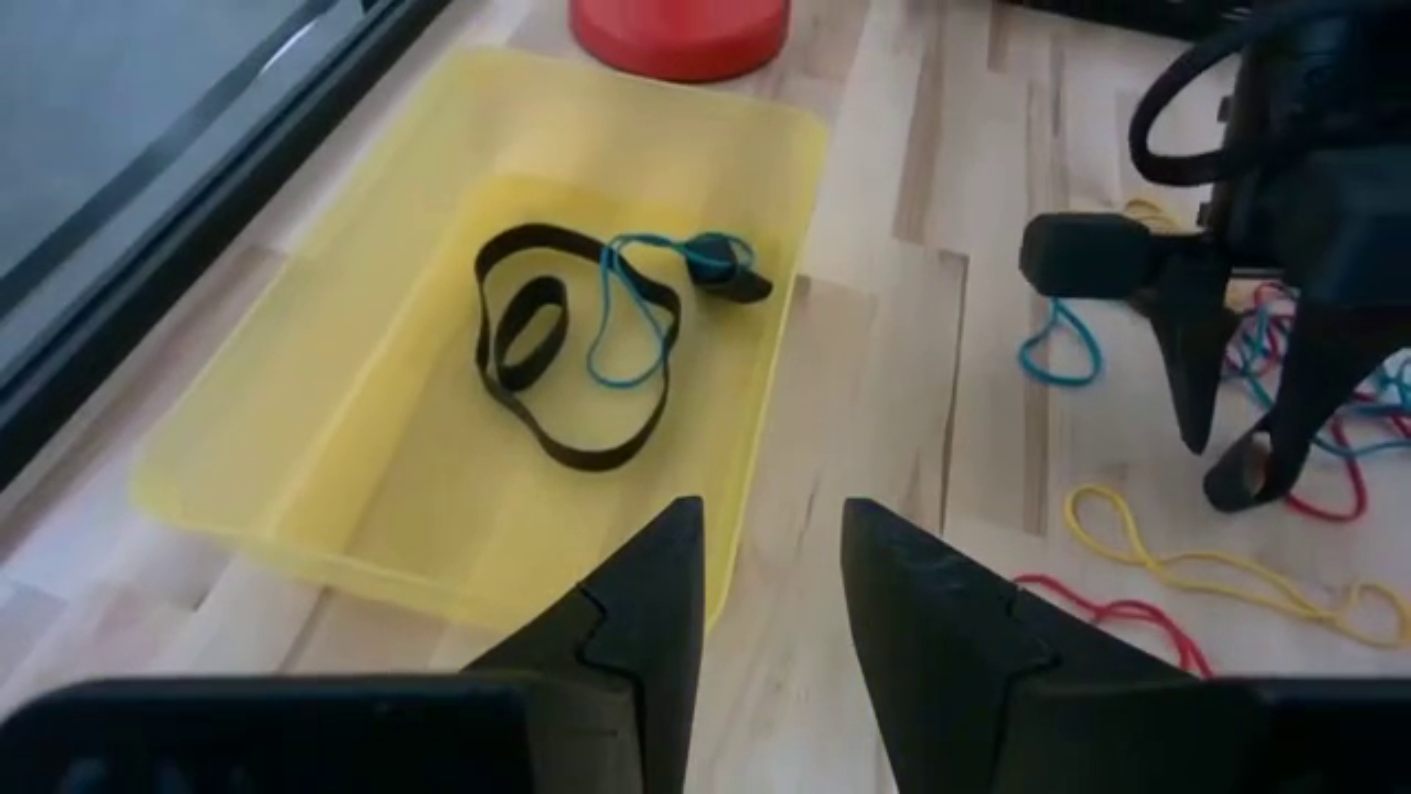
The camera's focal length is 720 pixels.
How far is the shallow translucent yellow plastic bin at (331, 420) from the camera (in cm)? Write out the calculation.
Actual span ≈ 20.2 cm
Edge pixels: (270, 286), (767, 395)
Apparent span = √((767 − 270)² + (395 − 286)²) = 509 px
Distance from the camera = focal length × actual span / apparent span = 720 × 20.2 / 509 = 28.6 cm
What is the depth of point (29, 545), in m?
0.26
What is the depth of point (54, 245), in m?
1.48
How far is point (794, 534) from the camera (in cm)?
29.1
